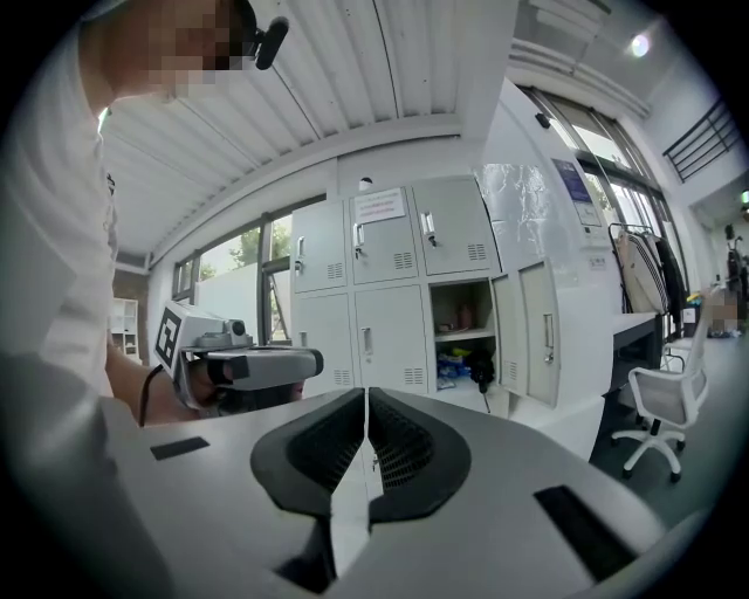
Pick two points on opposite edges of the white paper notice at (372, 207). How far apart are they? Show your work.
Physical size ~ 22.6 cm
Endpoints: (354, 211), (404, 201)
Size in the image = sqrt((404 - 354)**2 + (211 - 201)**2) = 51 px
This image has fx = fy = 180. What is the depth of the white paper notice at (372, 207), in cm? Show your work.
Depth = focal length * physical size / size in the image = 180 * 22.6 / 51 = 79.8 cm
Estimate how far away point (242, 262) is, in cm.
187.4
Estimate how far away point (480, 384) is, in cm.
57.6
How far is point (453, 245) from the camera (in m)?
0.651
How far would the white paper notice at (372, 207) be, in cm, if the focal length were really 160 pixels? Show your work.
Depth = focal length * physical size / size in the image = 160 * 22.6 / 51 = 70.9 cm
